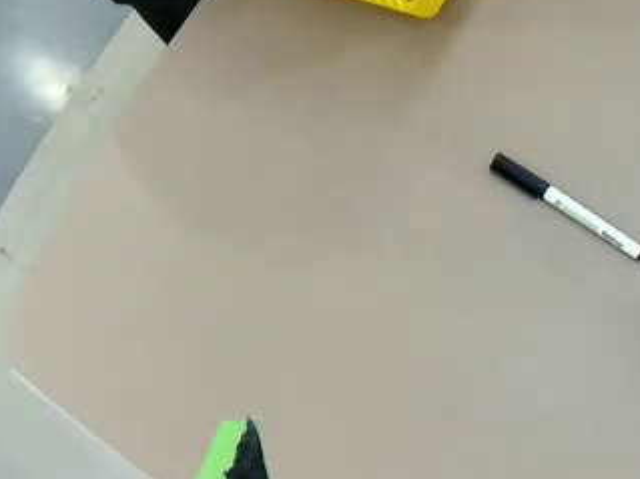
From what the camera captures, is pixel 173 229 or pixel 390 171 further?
pixel 173 229

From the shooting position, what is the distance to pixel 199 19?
0.701 meters

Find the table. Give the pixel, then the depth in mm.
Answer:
[400,375], 521 mm

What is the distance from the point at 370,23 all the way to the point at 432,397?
1.108 feet

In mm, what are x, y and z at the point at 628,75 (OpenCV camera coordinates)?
(250, -135, 545)

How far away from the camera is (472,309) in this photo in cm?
52.1

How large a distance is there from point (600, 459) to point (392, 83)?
350mm

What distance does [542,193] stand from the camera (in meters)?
0.526

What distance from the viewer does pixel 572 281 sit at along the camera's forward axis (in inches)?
19.86

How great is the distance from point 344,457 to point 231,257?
7.39 inches

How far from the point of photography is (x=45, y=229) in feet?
5.983

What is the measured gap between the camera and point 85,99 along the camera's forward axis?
1939 mm

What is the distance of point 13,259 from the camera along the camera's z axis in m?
1.829

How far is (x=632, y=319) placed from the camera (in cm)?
48.1

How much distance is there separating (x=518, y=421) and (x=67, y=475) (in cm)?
136.4

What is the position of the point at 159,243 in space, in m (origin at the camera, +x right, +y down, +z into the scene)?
(-0.140, 0.004, 0.623)

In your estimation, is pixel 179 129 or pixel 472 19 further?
pixel 179 129
